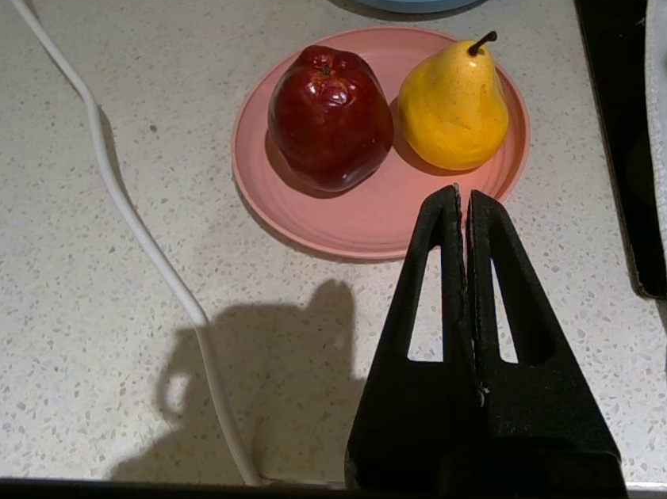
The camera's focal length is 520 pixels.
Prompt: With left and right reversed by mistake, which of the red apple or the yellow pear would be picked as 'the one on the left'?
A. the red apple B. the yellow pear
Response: B. the yellow pear

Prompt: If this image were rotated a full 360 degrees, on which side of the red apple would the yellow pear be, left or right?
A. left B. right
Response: B. right

